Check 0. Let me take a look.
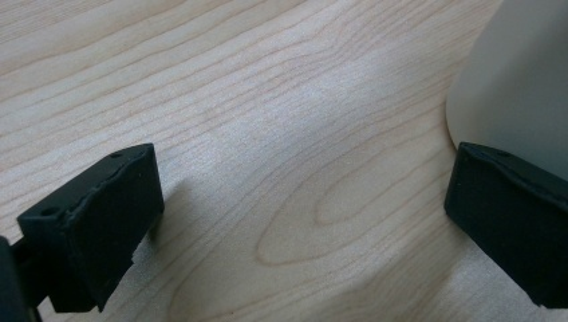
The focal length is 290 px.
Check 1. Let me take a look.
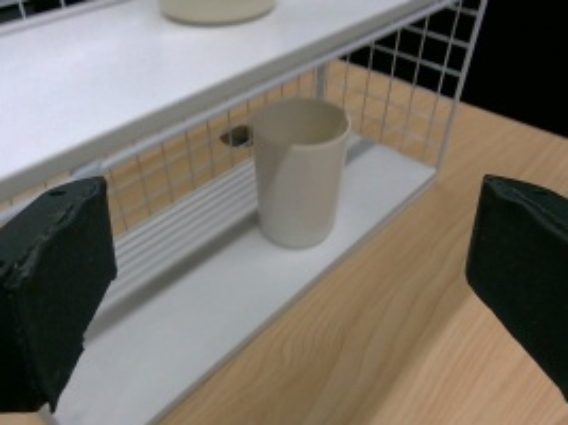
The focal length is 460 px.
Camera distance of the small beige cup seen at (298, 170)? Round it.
~33 cm
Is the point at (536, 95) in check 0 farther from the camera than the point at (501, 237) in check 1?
no
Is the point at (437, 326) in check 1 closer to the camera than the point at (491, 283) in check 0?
no
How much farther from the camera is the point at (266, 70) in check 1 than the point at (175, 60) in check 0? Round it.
10 cm
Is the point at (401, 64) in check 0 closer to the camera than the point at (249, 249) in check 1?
yes
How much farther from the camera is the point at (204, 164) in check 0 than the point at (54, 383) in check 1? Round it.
3 cm
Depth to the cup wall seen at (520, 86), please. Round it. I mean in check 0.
~7 cm
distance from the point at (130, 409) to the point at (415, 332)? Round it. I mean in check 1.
~21 cm
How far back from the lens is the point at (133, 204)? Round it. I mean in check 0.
~7 cm
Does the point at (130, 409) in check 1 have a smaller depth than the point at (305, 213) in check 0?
no
